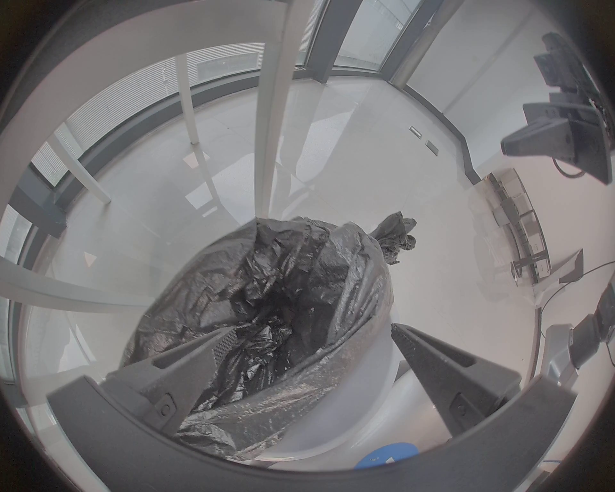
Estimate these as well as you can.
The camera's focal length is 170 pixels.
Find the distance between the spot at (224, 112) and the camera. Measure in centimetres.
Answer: 50.7 centimetres.
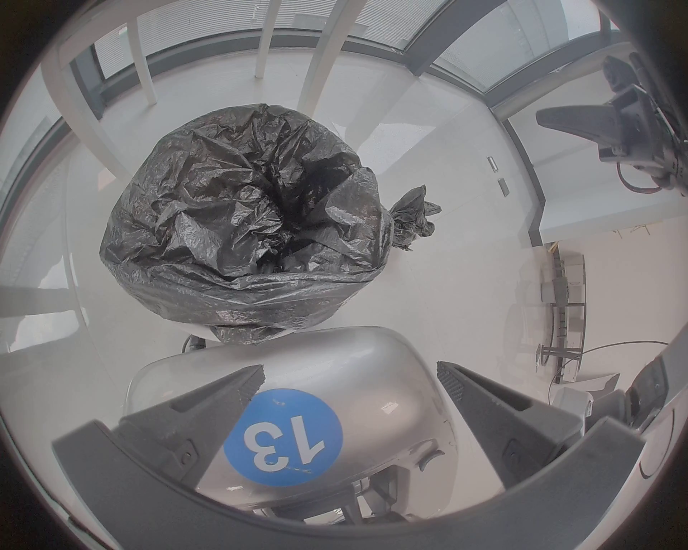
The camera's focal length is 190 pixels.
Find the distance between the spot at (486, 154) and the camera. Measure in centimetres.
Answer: 84.8 centimetres.
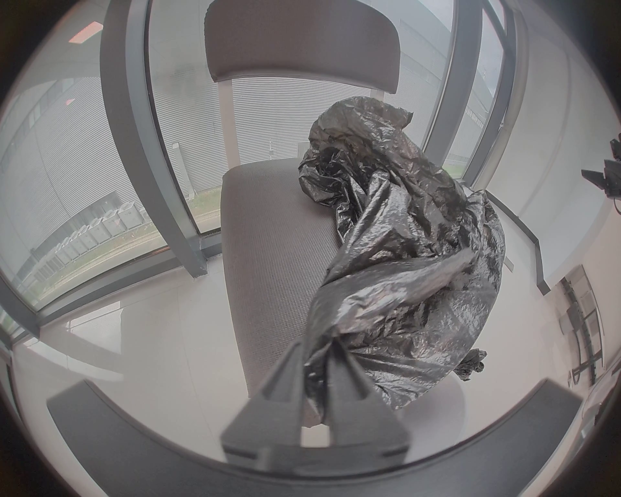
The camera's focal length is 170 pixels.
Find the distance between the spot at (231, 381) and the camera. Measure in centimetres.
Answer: 34.8 centimetres.
